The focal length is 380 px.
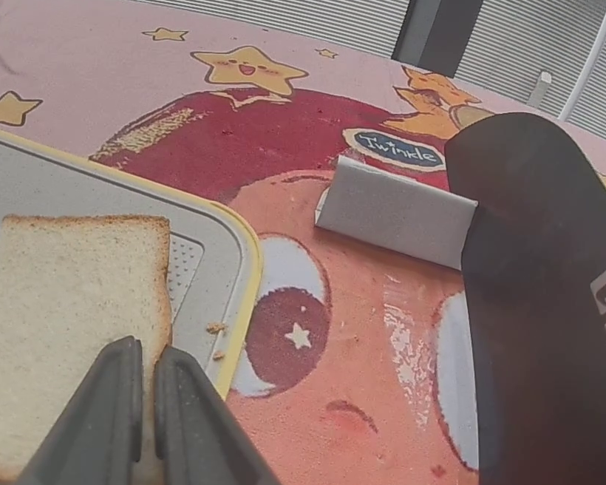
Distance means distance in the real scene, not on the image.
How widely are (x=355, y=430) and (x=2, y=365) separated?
9.6 cm

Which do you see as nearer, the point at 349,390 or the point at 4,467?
the point at 4,467

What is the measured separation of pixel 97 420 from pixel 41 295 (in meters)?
0.05

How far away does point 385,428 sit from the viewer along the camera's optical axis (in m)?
0.12

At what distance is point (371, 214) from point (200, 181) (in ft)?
0.23

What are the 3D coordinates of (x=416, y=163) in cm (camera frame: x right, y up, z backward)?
(6.5, 4.2, -22.5)

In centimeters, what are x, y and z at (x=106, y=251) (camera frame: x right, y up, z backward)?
(-5.6, -0.5, -10.3)

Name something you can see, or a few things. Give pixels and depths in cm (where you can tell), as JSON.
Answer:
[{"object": "black knife", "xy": [574, 338]}, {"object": "small grey block", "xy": [396, 213], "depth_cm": 15.8}]

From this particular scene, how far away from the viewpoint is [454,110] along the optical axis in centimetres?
30.4

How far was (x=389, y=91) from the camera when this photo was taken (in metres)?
0.29

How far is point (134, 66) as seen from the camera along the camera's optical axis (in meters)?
0.21

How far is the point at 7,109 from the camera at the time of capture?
0.15 meters

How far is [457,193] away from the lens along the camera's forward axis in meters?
0.17

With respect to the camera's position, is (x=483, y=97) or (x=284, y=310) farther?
(x=483, y=97)

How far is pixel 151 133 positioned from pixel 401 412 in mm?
155

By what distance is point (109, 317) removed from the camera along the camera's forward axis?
0.09 metres

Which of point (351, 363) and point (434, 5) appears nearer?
point (351, 363)

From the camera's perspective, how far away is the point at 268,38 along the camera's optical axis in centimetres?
30.9
